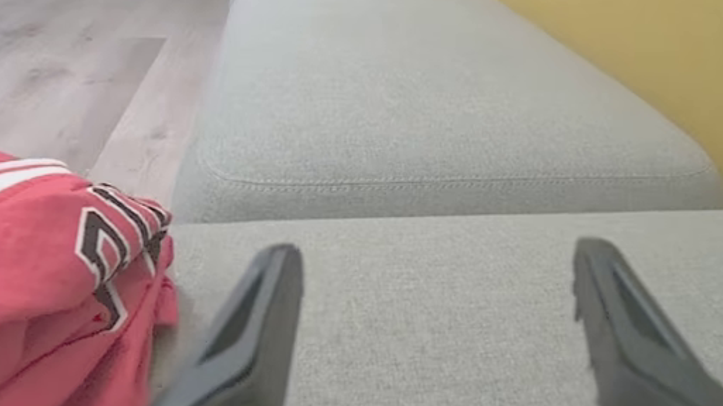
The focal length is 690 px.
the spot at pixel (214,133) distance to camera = 0.70 meters
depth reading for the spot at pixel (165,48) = 2.24 meters
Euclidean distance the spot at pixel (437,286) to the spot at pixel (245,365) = 0.31 meters
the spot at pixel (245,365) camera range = 0.08 meters
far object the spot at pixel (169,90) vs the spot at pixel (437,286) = the spot at pixel (169,90)
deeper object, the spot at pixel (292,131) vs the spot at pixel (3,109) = the spot at pixel (3,109)
